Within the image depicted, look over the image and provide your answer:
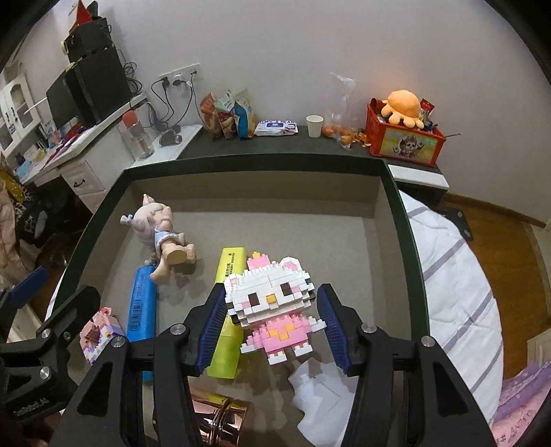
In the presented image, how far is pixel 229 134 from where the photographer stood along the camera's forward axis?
914mm

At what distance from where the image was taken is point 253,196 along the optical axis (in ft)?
0.688

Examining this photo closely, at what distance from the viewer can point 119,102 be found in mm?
701

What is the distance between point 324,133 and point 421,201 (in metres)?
0.523

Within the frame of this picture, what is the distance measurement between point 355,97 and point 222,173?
0.840 meters

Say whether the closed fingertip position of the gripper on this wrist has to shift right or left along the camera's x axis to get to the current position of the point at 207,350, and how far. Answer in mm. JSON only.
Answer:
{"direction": "left", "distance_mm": 27}

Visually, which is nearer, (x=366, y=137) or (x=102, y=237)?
(x=102, y=237)

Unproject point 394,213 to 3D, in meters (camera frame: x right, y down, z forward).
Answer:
(0.094, -0.018, 0.143)

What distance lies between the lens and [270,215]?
207mm

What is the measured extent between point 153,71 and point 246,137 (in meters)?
0.676

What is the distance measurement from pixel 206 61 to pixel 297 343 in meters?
1.104

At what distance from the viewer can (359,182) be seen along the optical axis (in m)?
0.180

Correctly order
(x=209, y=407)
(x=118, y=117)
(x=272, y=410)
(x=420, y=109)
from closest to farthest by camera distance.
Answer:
(x=209, y=407), (x=272, y=410), (x=420, y=109), (x=118, y=117)

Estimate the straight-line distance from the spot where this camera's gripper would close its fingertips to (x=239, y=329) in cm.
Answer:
3.6

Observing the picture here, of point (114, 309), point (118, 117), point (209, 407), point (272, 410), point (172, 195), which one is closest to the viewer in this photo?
point (209, 407)

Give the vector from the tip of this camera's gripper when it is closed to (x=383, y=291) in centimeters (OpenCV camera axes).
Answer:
(8.6, 0.7, 1.8)

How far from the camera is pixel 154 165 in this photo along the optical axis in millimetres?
197

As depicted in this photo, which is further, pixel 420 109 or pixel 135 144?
pixel 135 144

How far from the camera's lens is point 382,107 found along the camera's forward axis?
2.255ft

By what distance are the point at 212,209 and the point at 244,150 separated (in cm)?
71.8

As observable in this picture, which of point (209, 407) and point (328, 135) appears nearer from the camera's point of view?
point (209, 407)

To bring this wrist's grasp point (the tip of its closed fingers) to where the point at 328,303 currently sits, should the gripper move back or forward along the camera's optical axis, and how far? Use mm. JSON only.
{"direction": "back", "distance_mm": 34}

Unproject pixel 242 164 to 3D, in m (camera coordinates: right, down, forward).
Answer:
(-0.026, -0.066, 0.188)

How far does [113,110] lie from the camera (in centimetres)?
68.5

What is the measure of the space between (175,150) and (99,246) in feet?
2.805

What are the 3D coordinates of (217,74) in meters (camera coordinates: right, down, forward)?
(-0.255, -0.756, 0.761)

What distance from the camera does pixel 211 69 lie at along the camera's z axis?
2.431 feet
